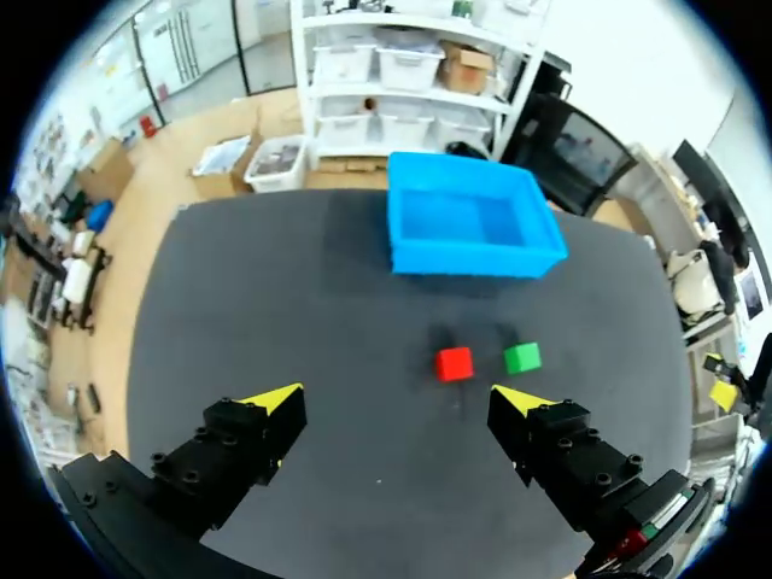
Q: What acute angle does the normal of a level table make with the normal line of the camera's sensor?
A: 26 degrees
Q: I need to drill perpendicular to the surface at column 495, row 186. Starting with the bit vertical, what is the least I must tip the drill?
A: 87 degrees
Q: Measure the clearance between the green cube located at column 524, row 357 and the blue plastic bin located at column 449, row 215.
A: 9.4 centimeters
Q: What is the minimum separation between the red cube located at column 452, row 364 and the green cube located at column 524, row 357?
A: 5.5 centimeters
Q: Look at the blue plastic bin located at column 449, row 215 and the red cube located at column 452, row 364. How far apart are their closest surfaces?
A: 9.7 centimeters
